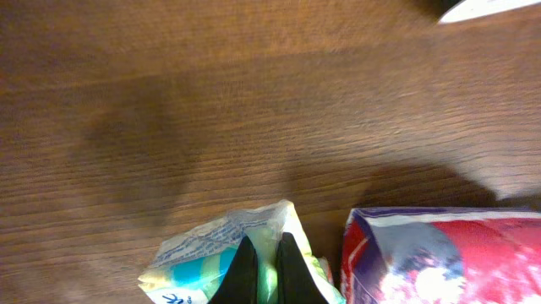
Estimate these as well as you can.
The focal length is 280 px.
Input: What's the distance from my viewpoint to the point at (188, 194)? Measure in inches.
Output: about 6.6 inches
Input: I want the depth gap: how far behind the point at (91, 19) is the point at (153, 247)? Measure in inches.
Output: about 1.1 inches
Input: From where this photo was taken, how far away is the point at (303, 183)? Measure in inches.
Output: about 6.8 inches
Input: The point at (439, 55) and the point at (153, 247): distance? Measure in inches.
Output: about 8.4 inches
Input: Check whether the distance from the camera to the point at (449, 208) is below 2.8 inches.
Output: no
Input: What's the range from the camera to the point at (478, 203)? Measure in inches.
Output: about 7.4 inches
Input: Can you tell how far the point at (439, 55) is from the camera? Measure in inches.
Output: about 6.5 inches
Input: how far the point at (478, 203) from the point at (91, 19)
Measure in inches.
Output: about 10.4 inches
